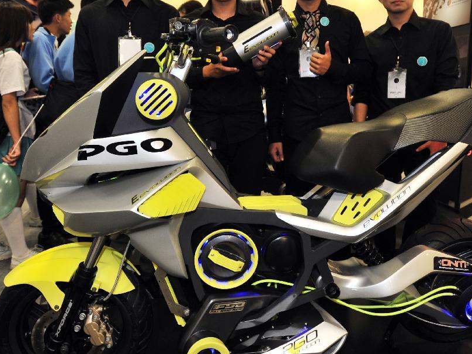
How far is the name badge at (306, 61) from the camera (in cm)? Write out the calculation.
Endpoints: (308, 41), (307, 77)
True size: about 17.3 cm
Size in pixels = sqrt((308 - 307)^2 + (77 - 41)^2) = 36 px
Focal length: about 420 px
Distance from the camera = focal length * true size / size in pixels = 420 * 17.3 / 36 = 201.8 cm
